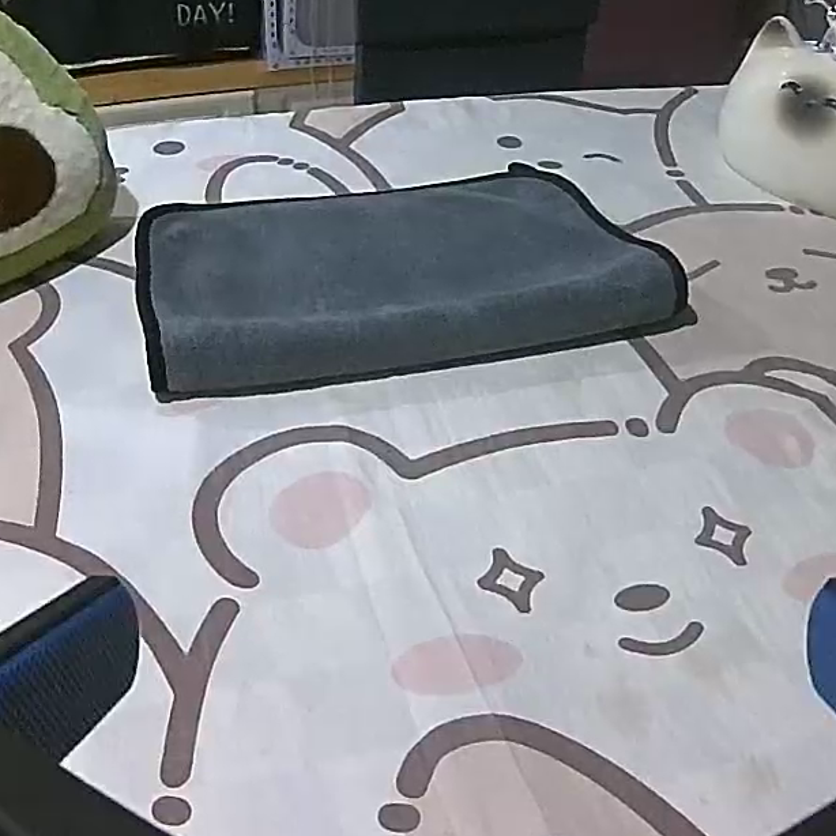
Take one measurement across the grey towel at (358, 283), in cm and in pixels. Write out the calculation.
True size ≈ 30.0 cm
Endpoints: (137, 308), (666, 249)
Size in pixels = √((666 - 137)² + (308 - 249)²) = 532 px
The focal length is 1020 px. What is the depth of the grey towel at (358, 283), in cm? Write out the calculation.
Depth = focal length · true size / size in pixels = 1020 · 30.0 / 532 = 57.5 cm
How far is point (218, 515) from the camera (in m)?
0.44
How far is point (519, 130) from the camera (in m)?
0.80
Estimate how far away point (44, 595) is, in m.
0.39
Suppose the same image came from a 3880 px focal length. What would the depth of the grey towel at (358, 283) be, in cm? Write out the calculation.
Depth = focal length · true size / size in pixels = 3880 · 30.0 / 532 = 218.8 cm
